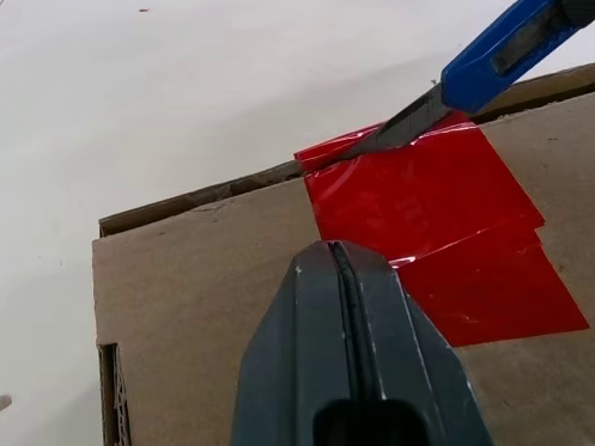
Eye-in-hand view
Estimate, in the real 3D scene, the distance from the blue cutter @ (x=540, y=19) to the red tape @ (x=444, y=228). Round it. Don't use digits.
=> Five centimetres.
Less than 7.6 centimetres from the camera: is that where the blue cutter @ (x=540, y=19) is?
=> No.
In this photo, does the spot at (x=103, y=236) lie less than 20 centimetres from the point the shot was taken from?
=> Yes.
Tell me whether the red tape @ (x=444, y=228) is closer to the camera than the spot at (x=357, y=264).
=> No.
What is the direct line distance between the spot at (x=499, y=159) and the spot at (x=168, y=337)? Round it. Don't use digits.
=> Nine centimetres.
